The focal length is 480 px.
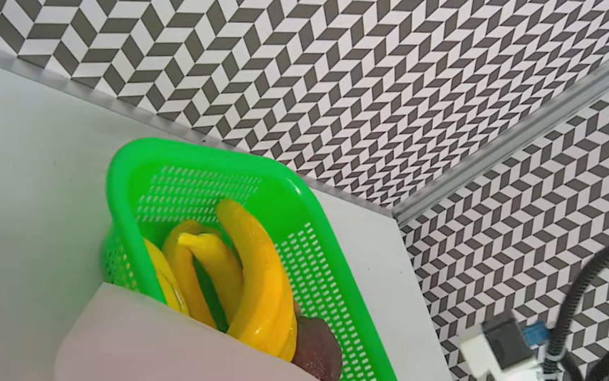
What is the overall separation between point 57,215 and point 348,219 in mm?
487

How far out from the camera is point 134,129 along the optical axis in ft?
1.823

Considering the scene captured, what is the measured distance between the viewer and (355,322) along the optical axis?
51.3 cm

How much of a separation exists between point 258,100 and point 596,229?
0.573 m

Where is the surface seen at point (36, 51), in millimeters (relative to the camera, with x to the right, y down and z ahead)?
(-262, -121, 509)

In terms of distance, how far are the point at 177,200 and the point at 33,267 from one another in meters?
0.137

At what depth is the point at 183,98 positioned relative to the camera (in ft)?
1.989

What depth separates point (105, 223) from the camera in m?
0.464

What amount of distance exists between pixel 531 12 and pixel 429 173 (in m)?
0.326

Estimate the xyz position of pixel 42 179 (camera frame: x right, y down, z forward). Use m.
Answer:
(-0.234, -0.004, 0.444)

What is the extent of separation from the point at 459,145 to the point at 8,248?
0.713 metres

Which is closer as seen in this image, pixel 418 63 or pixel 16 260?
pixel 16 260

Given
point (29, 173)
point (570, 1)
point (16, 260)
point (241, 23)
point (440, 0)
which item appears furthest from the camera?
point (570, 1)

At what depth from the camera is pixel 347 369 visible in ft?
1.673

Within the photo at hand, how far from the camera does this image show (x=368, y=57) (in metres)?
0.640

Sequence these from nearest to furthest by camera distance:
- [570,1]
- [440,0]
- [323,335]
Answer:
[323,335] < [440,0] < [570,1]

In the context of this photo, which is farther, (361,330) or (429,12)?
(429,12)

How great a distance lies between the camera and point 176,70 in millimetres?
574

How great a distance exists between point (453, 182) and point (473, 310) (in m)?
0.230

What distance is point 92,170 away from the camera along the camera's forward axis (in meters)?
0.489

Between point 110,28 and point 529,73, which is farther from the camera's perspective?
point 529,73

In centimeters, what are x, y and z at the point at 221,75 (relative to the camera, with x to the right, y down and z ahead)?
(-9.5, -11.9, 59.6)

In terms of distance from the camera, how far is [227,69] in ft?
1.939
